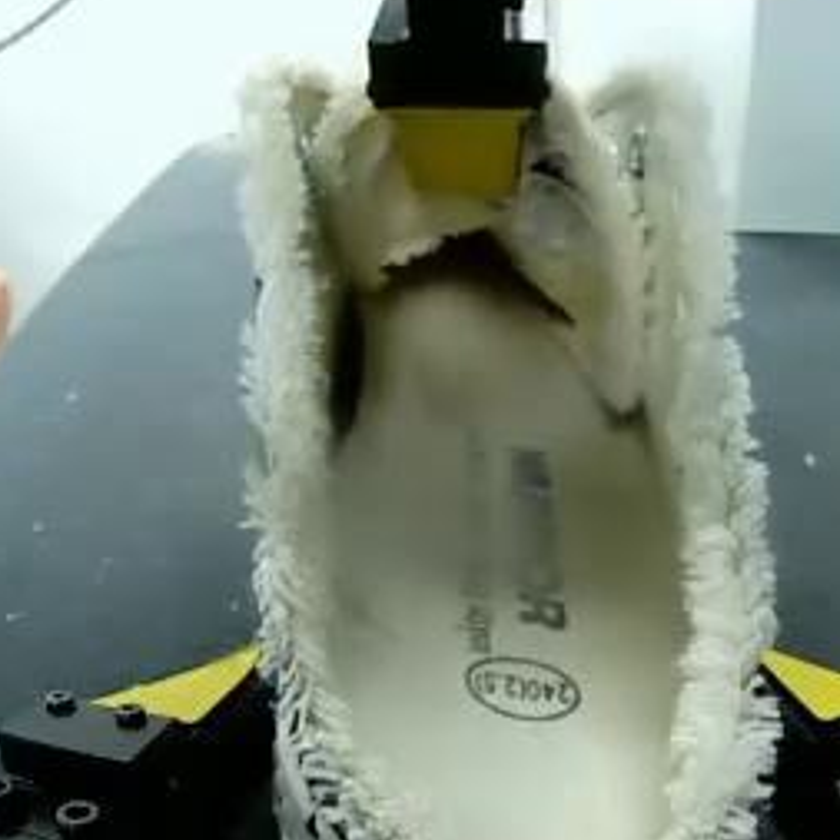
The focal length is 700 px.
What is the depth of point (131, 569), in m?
0.149
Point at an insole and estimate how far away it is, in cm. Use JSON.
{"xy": [506, 589], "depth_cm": 11.5}
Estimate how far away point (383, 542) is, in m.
0.120
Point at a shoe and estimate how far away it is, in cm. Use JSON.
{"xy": [506, 499], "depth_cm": 13.2}
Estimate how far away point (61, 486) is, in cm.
17.4
